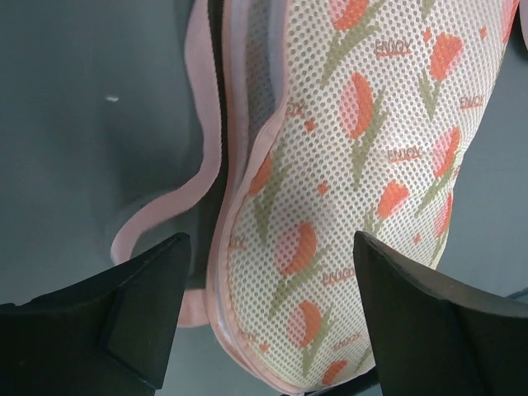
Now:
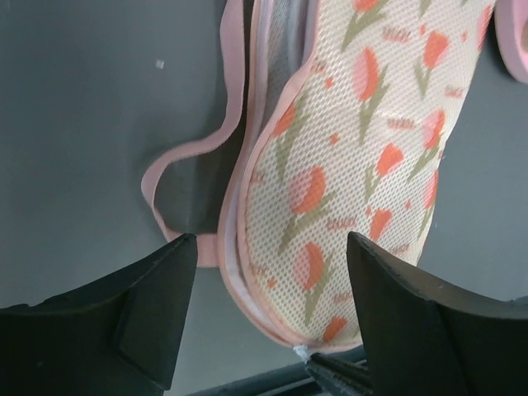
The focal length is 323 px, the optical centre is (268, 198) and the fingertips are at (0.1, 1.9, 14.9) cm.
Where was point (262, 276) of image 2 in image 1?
[253, 341]
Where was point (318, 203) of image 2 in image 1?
[310, 260]
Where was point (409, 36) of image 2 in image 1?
[410, 46]
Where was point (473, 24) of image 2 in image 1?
[494, 14]
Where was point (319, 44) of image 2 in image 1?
[293, 81]
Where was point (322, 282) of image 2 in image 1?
[320, 337]
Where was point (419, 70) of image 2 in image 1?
[425, 85]
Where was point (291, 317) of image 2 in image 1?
[288, 373]
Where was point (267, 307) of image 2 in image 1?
[262, 367]
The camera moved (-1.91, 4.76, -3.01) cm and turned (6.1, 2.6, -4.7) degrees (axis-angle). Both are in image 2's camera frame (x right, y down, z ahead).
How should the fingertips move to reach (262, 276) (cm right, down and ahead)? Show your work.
In image 1: (253, 341)
Lens distortion: small
Without the rotation = (253, 341) rotated by (-6.1, -2.6, 4.7) degrees = (223, 383)
Parallax in y = 383 − 276 = 107 px
Pixels from centre = 383 − 198 = 185 px
Depth = (focal length × move down − pixels from centre × move ahead) ÷ parallax = (323 × 4.76 − 185 × (-3.01)) ÷ 107 = (1537.48 − (-556.85)) ÷ 107 = 2094.33 ÷ 107 = 19.6 cm
Right of the camera = (x − centre x) × depth ÷ focal length = (262 − 268) × 19.6 ÷ 323 = -0.4 cm
Down from the camera = (y − centre y) × depth ÷ focal length = (276 − 198) × 19.6 ÷ 323 = 4.7 cm
Offset = (right, down, depth) − fingertips = (-0.4, 4.7, 19.6) − (0.1, 1.9, 14.9) = (-0.5, 2.8, 4.7) cm
Between the fingers? no
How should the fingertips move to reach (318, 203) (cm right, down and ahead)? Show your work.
In image 1: (310, 260)
Lens distortion: small
Without the rotation = (310, 260) rotated by (-6.1, -2.6, 4.7) degrees = (289, 299)
Parallax in y = 299 − 203 = 96 px
Pixels from centre = 299 − 198 = 101 px
Depth = (focal length × move down − pixels from centre × move ahead) ÷ parallax = (323 × 4.76 − 101 × (-3.01)) ÷ 96 = (1537.48 − (-304.01)) ÷ 96 = 1841.49 ÷ 96 = 19.2 cm
Right of the camera = (x − centre x) × depth ÷ focal length = (318 − 268) × 19.2 ÷ 323 = 3.0 cm
Down from the camera = (y − centre y) × depth ÷ focal length = (203 − 198) × 19.2 ÷ 323 = 0.3 cm
Offset = (right, down, depth) − fingertips = (3.0, 0.3, 19.2) − (0.1, 1.9, 14.9) = (2.9, -1.6, 4.3) cm
Between the fingers? no
